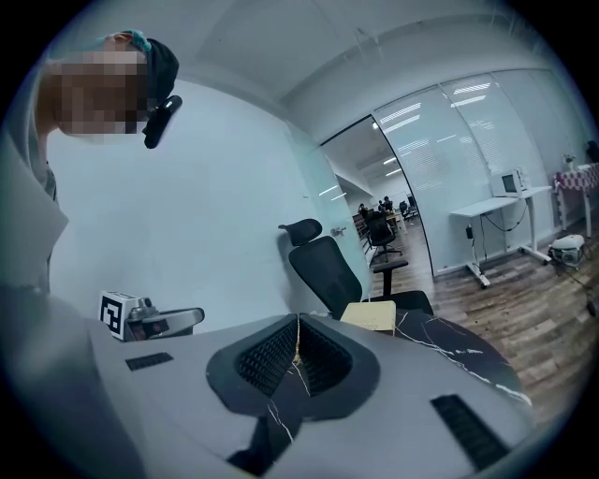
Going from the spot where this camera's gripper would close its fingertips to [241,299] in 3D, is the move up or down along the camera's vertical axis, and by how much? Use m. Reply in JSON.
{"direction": "down", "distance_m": 0.212}

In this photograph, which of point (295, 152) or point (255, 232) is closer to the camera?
point (255, 232)

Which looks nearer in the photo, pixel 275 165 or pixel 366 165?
pixel 275 165

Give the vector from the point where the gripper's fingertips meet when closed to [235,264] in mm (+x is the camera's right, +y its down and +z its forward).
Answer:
(-304, 47, 532)

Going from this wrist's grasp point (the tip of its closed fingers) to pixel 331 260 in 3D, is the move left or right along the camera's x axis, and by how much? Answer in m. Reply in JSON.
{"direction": "right", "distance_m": 0.211}

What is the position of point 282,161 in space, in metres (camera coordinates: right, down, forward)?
(-0.164, -0.733, 1.157)

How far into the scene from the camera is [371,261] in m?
2.918

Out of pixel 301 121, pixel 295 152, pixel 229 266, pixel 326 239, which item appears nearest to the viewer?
pixel 229 266

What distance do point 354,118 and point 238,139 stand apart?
1.692m

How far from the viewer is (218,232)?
0.613 metres

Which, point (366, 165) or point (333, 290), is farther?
point (366, 165)

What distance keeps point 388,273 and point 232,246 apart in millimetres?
1001

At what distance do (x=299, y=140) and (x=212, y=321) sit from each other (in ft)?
6.438

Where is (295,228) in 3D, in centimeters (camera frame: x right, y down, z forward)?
(-3.2, -8.7, 83.5)

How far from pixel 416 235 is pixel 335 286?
12.494ft

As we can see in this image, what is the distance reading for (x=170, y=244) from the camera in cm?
44.1

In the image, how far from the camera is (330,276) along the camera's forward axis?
815 mm

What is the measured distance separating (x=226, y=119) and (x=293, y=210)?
2.898 feet

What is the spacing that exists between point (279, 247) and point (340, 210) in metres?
1.270

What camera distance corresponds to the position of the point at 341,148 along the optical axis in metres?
2.503

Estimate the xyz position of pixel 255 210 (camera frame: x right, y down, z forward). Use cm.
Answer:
(-26.8, -20.1, 81.7)

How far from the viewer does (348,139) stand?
7.563 ft

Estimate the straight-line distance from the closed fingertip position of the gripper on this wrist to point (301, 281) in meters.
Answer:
0.877

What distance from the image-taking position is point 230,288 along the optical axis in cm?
58.8

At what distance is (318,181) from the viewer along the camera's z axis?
1.608m

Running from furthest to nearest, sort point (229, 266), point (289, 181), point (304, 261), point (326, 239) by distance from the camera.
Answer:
point (289, 181) > point (326, 239) > point (304, 261) > point (229, 266)

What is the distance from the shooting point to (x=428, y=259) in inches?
75.27
